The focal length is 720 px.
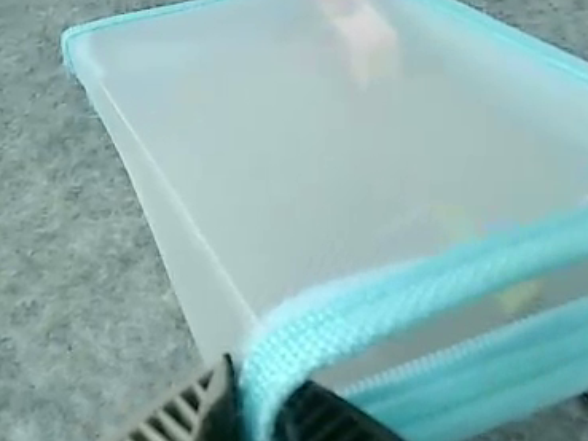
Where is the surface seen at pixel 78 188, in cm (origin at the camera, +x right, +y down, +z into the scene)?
(-7.5, -1.1, 25.2)

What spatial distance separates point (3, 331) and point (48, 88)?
0.10m

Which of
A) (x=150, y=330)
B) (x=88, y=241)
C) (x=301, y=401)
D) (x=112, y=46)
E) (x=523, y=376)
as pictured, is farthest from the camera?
(x=112, y=46)

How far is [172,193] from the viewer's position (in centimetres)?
22.2

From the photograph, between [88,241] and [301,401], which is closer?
[301,401]

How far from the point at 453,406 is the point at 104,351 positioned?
0.387 ft

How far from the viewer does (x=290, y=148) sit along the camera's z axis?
0.23 meters

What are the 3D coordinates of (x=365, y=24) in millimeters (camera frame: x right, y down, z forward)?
(27, -73, 271)

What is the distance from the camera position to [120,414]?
20.6 cm

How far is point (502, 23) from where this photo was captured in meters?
0.26

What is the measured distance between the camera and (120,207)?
0.808 ft

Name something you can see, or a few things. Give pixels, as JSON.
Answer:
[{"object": "pouch", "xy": [395, 193]}]

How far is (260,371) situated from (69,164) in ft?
0.55

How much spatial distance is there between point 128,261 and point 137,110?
5.3 cm

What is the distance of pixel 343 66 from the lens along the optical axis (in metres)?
0.26

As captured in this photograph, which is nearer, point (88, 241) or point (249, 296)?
point (249, 296)

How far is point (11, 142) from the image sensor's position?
10.54 inches

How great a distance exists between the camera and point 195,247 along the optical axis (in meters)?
0.21
